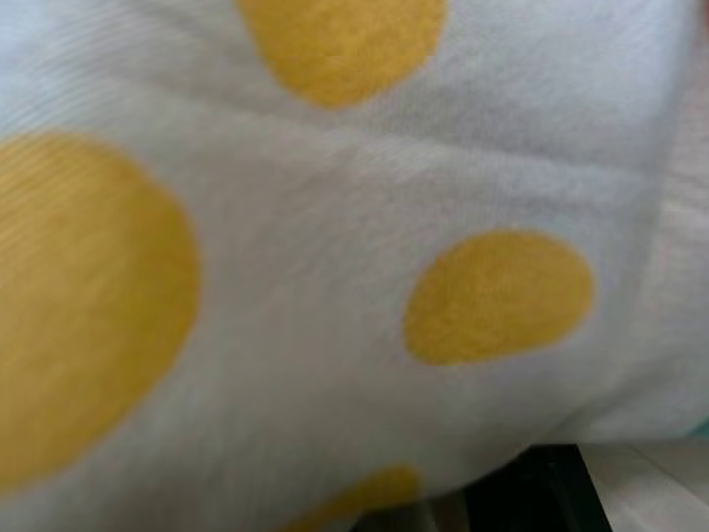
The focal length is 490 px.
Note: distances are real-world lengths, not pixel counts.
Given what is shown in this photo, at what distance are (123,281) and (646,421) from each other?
2.83 inches

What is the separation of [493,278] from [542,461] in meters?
0.029

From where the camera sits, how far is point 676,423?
0.070 m

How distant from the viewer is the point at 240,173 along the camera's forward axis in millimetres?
55

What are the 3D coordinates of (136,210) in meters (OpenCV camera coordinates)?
(-0.023, -0.006, 0.052)

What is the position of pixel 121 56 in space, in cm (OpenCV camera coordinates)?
(-2.5, -2.3, 5.3)

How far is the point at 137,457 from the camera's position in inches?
2.06

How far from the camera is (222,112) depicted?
55mm

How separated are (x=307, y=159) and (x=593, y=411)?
0.169 feet

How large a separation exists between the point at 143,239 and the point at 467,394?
42 mm

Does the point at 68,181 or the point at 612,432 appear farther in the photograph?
the point at 612,432

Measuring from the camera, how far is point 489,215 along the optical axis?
0.057 m

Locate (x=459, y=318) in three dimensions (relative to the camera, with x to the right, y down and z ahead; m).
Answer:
(0.013, 0.006, 0.058)

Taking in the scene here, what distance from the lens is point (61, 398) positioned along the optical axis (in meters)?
0.050

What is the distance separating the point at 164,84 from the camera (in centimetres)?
5.4

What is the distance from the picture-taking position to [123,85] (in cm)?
5.3

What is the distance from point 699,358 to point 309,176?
5.7 centimetres

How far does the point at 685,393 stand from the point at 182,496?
6.8 cm

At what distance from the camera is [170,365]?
0.178 feet
